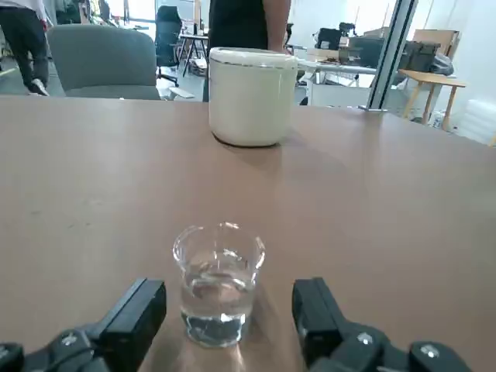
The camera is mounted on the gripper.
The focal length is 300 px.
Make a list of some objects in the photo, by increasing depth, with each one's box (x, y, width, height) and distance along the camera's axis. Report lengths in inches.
gray chair: [47, 24, 113, 76], 51.1 in
wooden stool: [399, 70, 68, 61], 92.8 in
black office chair: [315, 28, 27, 22], 98.3 in
cardboard box: [306, 48, 33, 14], 99.2 in
cardboard box: [339, 36, 11, 12], 105.3 in
cardboard box: [363, 26, 26, 12], 109.0 in
cardboard box: [413, 29, 47, 31], 145.7 in
black office chair: [155, 5, 27, 82], 195.8 in

